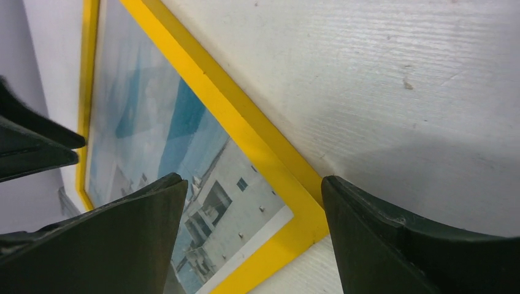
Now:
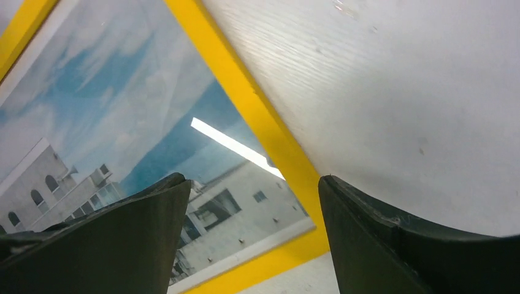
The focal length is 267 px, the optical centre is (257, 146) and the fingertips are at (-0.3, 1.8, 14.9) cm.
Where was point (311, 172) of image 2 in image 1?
[287, 153]
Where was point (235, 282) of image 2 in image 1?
[243, 280]
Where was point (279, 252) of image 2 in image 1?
[270, 246]
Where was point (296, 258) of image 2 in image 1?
[286, 252]
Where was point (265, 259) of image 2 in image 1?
[263, 253]
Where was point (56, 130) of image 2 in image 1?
[117, 152]
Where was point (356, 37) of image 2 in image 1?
out of view
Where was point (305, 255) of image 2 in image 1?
[294, 246]
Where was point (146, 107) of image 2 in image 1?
[151, 116]
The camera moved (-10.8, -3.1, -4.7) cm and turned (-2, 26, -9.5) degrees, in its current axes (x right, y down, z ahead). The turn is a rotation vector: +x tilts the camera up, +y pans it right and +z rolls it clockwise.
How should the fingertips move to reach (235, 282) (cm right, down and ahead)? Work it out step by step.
Same point in image 1: (243, 280)
Lens distortion: small
Without the rotation = (243, 280) rotated by (2, -26, 9.5) degrees = (85, 273)
Parallax in x = 85 − 235 = -150 px
Pixels from centre = 85 − 257 = -172 px
Depth = (focal length × move right − pixels from centre × move ahead) / parallax = (267 × (-10.8) − (-172) × (-4.7)) / (-150) = (-2883.6 − 808.4) / (-150) = -3692 / (-150) = 24.6 cm
Right of the camera = (x − centre x) × depth / focal length = (235 − 257) × 24.6 / 267 = -2.0 cm
Down from the camera = (y − centre y) × depth / focal length = (282 − 146) × 24.6 / 267 = 12.5 cm
From the fingertips = (right, down, depth) − fingertips = (-2.0, 12.5, 24.6) − (-0.3, 1.8, 14.9) = (-1.7, 10.7, 9.7) cm
Between the fingers? no
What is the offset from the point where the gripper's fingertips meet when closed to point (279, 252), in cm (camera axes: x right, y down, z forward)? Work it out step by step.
Same point in image 1: (270, 246)
Lens distortion: small
Without the rotation = (270, 246) rotated by (2, -26, 9.5) degrees = (125, 235)
Parallax in x = 125 − 279 = -154 px
Pixels from centre = 125 − 257 = -132 px
Depth = (focal length × move right − pixels from centre × move ahead) / parallax = (267 × (-10.8) − (-132) × (-4.7)) / (-154) = (-2883.6 − 620.4) / (-154) = -3504 / (-154) = 22.8 cm
Right of the camera = (x − centre x) × depth / focal length = (279 − 257) × 22.8 / 267 = 1.9 cm
Down from the camera = (y − centre y) × depth / focal length = (252 − 146) × 22.8 / 267 = 9.1 cm
From the fingertips = (right, down, depth) − fingertips = (1.9, 9.1, 22.8) − (-0.3, 1.8, 14.9) = (2.2, 7.3, 7.9) cm
Between the fingers? no
